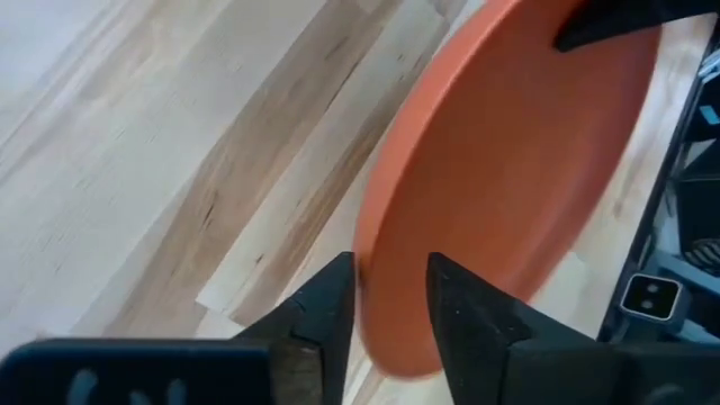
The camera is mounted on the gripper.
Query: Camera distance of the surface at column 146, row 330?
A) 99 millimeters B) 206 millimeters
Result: B) 206 millimeters
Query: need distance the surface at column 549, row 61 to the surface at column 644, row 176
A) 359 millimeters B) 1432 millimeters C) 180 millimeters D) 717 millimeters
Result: A) 359 millimeters
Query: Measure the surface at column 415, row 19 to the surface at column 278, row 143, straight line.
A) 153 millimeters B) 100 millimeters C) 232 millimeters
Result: A) 153 millimeters
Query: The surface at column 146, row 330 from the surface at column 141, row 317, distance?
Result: 8 millimeters
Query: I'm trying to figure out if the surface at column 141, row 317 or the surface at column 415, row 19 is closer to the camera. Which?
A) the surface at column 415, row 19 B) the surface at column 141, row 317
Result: B) the surface at column 141, row 317
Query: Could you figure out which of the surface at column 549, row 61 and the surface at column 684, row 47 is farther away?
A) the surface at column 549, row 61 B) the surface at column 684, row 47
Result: B) the surface at column 684, row 47
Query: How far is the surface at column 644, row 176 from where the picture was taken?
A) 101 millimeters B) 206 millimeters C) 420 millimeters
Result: C) 420 millimeters
